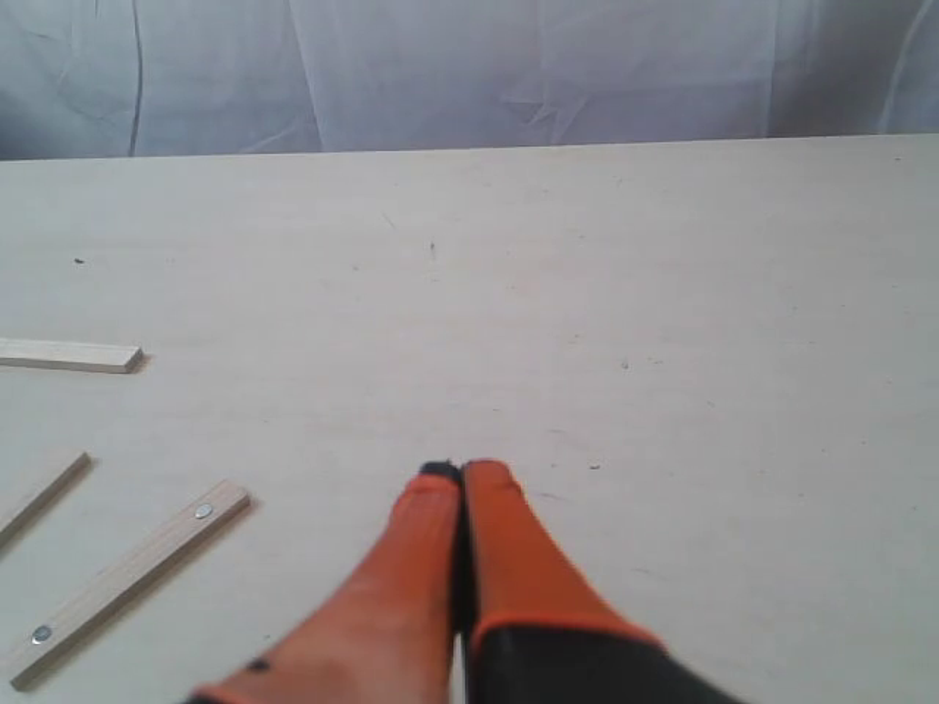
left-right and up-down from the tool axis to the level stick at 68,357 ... 23.5 centimeters to the left, 10.0 centimeters down
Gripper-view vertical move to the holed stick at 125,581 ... down
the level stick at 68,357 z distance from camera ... 43.8 centimeters
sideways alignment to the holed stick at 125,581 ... 14.4 centimeters to the left
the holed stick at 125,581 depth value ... 31.3 centimeters
